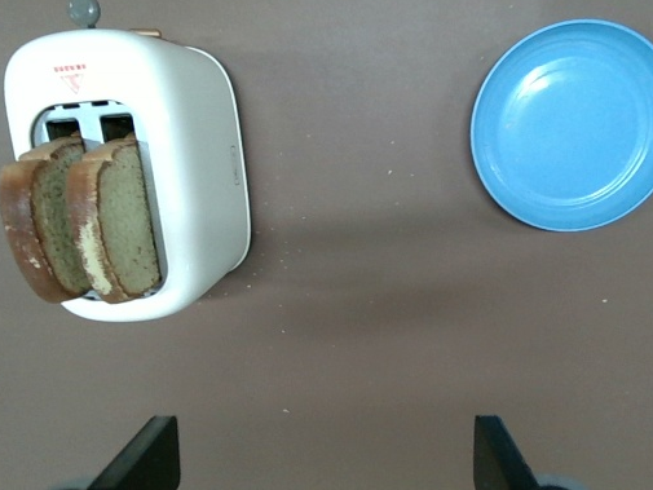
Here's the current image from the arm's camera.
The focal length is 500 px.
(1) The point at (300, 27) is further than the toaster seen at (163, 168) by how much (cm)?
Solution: 11.5 centimetres.
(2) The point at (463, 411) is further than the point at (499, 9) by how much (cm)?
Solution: 10.7 centimetres.
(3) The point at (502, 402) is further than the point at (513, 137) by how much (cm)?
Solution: 8.2 centimetres.
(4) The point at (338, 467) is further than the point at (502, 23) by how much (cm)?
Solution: 14.2 centimetres.
